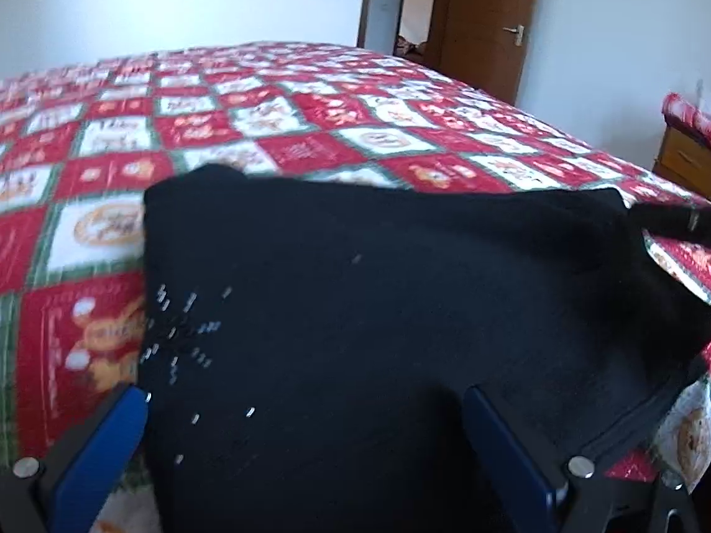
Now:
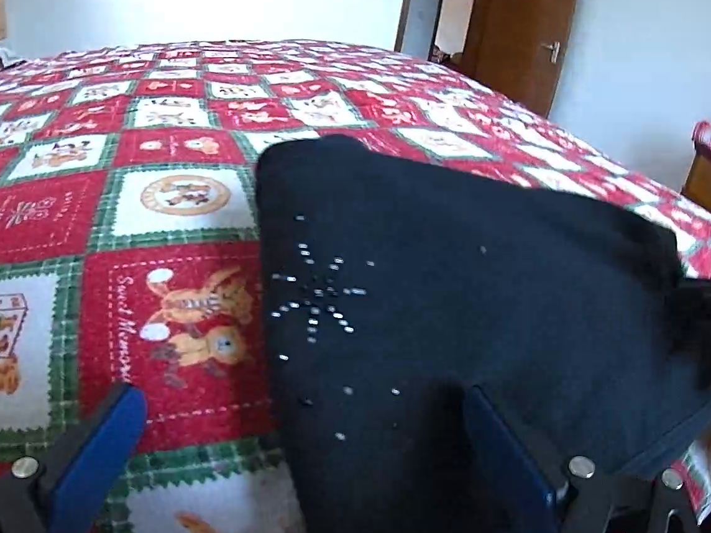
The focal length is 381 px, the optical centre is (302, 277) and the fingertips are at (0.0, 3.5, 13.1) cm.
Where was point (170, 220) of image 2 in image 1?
[98, 251]
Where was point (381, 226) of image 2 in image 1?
[245, 254]
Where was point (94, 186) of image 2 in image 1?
[34, 223]
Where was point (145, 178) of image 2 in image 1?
[80, 211]
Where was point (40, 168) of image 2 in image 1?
out of view
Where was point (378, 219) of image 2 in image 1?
[243, 247]
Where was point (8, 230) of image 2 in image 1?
out of view
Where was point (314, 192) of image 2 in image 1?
[178, 228]
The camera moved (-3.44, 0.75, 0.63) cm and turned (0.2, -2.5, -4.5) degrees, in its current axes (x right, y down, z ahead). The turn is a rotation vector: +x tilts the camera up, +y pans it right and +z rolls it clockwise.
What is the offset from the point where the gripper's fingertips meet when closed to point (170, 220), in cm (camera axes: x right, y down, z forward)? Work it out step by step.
Match in image 1: (98, 251)
Lens distortion: too large to triangulate
Depth ≈ 18.5 cm
Right of the camera ≈ -6.7 cm
Down from the camera ≈ -2.9 cm
Offset = (right, down, depth) - fingertips = (-6.7, -2.9, 18.5) - (0.0, 3.5, 13.1) = (-6.7, -6.4, 5.4) cm
Would the fingertips close on that exact spot? no
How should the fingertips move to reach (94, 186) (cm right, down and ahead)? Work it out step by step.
Match in image 1: (34, 223)
Lens distortion: too large to triangulate
Depth ≈ 20.3 cm
Right of the camera ≈ -12.7 cm
Down from the camera ≈ -5.6 cm
Offset = (right, down, depth) - fingertips = (-12.7, -5.6, 20.3) - (0.0, 3.5, 13.1) = (-12.7, -9.1, 7.2) cm
Would the fingertips close on that exact spot? no
